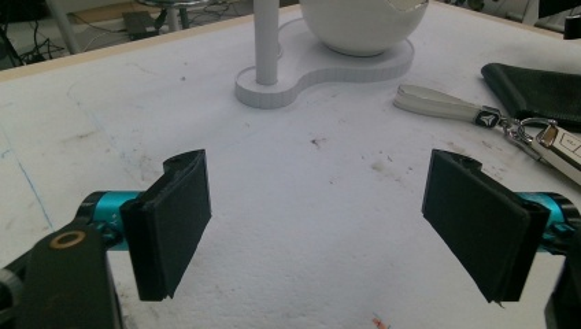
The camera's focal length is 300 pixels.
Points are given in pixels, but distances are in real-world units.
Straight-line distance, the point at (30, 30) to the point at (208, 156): 2.192 metres.
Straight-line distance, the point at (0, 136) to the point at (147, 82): 0.118 metres.
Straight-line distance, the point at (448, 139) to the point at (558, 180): 0.081 metres.
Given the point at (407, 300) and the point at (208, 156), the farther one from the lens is the point at (208, 156).
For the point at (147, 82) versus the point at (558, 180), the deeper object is the point at (147, 82).
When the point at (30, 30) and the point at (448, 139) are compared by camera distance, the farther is the point at (30, 30).
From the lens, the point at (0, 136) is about 0.221 metres away.
